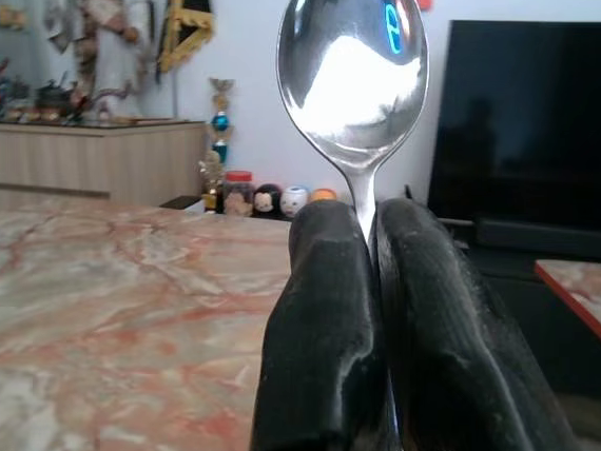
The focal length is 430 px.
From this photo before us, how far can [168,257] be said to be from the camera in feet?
2.265

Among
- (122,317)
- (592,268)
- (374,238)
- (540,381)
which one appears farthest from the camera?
(592,268)

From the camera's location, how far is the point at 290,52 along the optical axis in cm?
10.7

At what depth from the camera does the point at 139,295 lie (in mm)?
553

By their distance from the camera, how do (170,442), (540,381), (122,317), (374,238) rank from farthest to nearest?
(122,317), (170,442), (374,238), (540,381)

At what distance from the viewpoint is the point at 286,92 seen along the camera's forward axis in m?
0.107

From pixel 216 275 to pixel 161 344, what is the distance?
186 mm

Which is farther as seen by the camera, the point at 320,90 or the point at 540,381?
the point at 320,90

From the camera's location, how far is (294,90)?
10.7 centimetres

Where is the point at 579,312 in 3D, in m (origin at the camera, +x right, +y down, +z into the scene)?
(0.394, 0.123, 0.593)

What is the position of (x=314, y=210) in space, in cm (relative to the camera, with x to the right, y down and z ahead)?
(0.3, -0.3, 9.0)

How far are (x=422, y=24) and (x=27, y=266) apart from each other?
0.696m

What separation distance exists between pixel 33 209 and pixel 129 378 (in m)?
0.745

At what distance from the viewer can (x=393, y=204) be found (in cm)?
9.0

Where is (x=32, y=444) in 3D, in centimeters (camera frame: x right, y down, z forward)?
(-19.7, 16.1, 31.2)

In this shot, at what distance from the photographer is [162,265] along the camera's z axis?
65.9 cm

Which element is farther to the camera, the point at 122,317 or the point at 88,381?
the point at 122,317

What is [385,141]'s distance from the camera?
0.108m

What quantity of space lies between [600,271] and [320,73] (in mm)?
822

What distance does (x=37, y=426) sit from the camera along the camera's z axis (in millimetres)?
329

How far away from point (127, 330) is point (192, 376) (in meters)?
0.121

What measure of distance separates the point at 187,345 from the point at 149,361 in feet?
0.144
